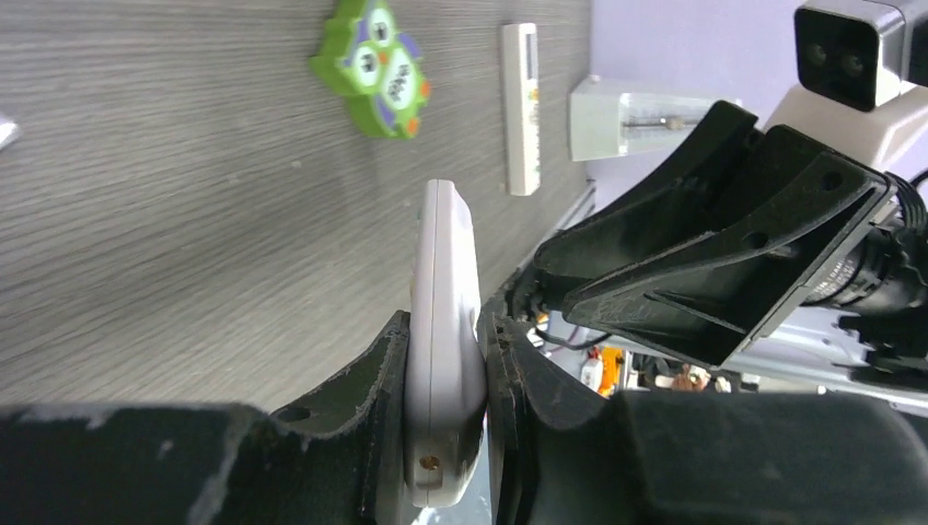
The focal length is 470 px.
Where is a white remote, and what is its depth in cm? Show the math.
Position in the image: (445, 371)
Edges: (410, 342), (479, 346)
Span in the image = sqrt((479 - 410)**2 + (346 - 342)**2) = 69 px
True span ~ 1.7 cm
Depth = focal length * true span / span in the image = 470 * 1.7 / 69 = 11.6 cm
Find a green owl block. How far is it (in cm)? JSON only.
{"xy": [366, 62], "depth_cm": 22.4}
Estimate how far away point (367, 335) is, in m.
0.282
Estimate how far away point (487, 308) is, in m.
0.440
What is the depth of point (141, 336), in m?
0.163
